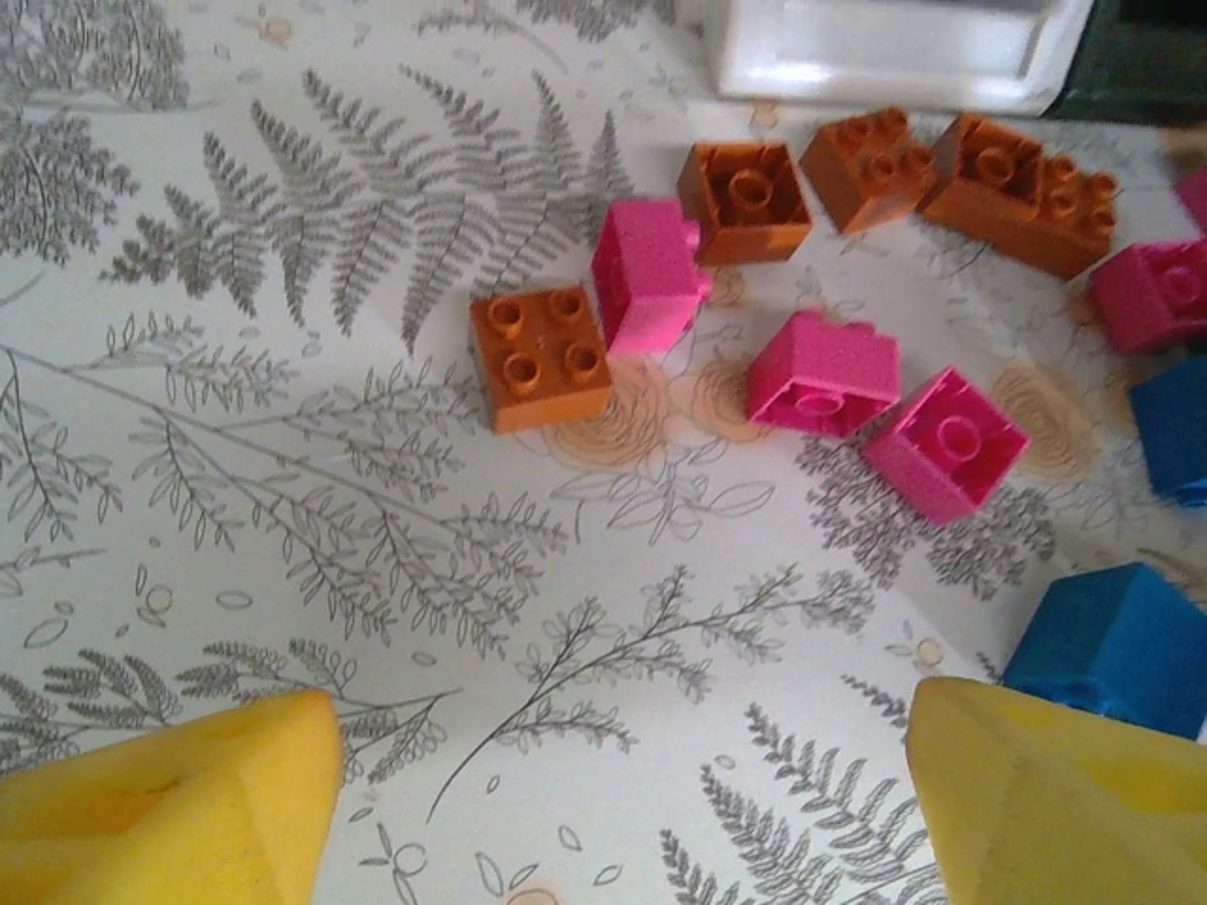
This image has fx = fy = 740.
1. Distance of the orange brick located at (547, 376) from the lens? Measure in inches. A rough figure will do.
Its depth is about 7in.
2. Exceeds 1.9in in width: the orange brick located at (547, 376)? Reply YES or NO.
NO.
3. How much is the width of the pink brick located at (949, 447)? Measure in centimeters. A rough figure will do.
Somewhere near 3cm.
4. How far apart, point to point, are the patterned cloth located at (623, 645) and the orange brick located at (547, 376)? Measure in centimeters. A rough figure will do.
7cm or so.
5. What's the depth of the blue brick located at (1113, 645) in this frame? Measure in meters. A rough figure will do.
The camera is 0.18m from the blue brick located at (1113, 645).
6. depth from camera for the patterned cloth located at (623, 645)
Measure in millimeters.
Roughly 190mm.
